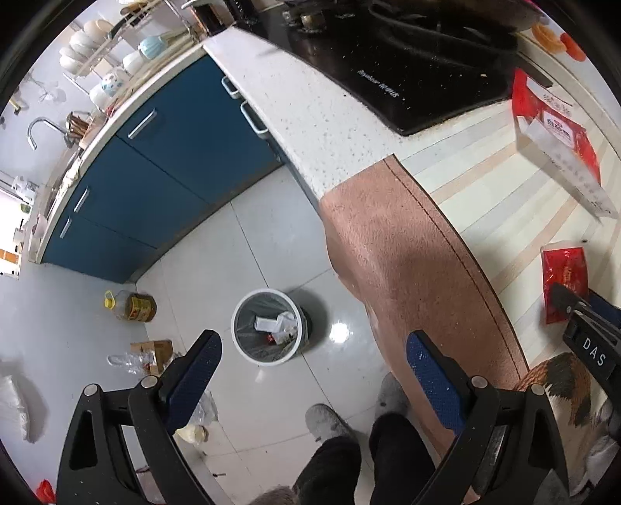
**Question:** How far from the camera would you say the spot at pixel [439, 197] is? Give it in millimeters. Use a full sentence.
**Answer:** The spot at pixel [439, 197] is at a depth of 159 millimeters.

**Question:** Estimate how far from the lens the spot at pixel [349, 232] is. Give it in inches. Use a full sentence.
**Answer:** In camera coordinates, the spot at pixel [349, 232] has a depth of 6.9 inches.

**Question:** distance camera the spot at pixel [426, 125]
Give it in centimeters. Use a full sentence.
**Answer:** Along the camera's viewing axis, the spot at pixel [426, 125] is 17.4 centimeters out.

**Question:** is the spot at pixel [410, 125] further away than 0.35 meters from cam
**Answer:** No.

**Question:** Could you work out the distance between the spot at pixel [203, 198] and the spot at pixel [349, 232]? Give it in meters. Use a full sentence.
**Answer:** A straight line from the spot at pixel [203, 198] to the spot at pixel [349, 232] would be 1.059 meters long.

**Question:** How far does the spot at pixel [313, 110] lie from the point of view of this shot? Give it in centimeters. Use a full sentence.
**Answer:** The spot at pixel [313, 110] is at a depth of 21.0 centimeters.

